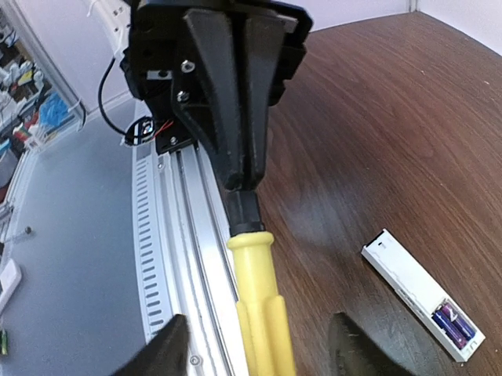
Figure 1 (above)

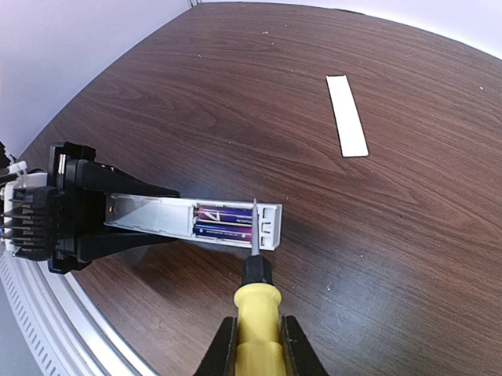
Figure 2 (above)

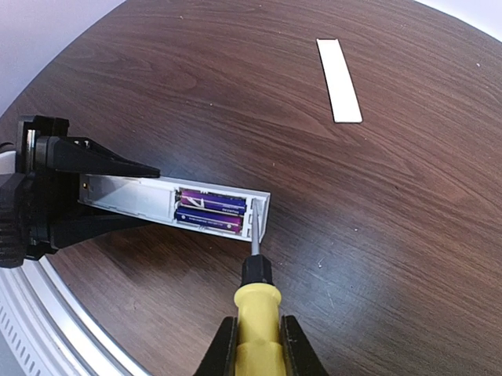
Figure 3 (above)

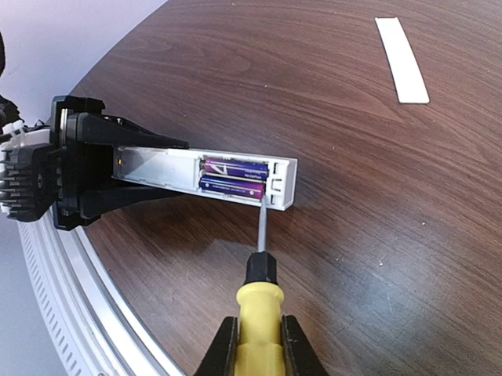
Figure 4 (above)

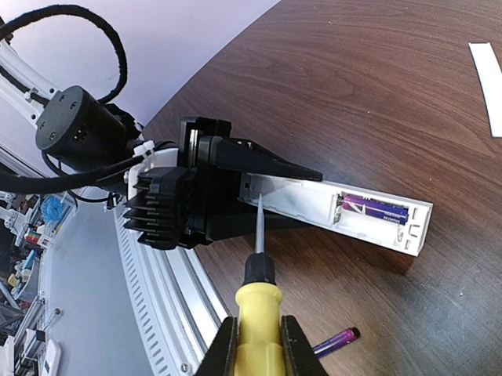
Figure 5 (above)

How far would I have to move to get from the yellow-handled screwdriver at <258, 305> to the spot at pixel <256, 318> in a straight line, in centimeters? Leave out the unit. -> 0.6
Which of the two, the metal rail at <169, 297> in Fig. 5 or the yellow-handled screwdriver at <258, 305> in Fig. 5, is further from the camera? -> metal rail
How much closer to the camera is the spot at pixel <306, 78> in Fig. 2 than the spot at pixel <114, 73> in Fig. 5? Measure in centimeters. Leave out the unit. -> 18.5
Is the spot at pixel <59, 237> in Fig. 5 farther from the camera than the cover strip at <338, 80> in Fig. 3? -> yes
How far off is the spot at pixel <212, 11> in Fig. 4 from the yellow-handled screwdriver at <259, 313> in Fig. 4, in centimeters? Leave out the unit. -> 48.9
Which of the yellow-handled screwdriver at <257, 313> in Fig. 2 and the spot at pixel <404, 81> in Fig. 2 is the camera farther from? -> spot at pixel <404, 81> in Fig. 2
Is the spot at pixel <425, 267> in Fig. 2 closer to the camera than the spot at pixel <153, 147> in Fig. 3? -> yes
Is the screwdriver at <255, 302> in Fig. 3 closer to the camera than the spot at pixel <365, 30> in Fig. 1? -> yes
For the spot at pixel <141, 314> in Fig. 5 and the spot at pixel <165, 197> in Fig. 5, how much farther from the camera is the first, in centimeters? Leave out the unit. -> 18.4
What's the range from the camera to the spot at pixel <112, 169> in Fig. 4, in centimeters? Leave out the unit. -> 20.2
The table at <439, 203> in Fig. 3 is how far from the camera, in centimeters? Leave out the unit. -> 20.5
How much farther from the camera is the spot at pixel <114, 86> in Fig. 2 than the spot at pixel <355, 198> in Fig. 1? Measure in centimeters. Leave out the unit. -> 19.4
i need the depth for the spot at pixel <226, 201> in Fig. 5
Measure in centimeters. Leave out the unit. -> 21.5
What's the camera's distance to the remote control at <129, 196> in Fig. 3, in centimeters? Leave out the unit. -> 17.1
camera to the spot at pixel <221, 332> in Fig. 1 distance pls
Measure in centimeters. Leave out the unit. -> 23.0
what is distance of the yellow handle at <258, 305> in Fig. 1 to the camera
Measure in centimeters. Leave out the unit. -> 8.8
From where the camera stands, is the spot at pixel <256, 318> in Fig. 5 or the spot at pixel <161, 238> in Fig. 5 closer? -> spot at pixel <256, 318> in Fig. 5
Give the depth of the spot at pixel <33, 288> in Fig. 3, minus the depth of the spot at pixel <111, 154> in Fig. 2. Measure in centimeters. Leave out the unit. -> -15.0
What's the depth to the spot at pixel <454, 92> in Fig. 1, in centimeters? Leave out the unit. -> 34.7
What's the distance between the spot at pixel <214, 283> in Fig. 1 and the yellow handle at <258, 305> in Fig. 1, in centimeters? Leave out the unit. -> 18.9
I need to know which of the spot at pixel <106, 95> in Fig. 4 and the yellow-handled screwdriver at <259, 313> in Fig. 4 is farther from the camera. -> spot at pixel <106, 95> in Fig. 4
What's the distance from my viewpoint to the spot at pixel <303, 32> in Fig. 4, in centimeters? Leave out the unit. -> 29.2
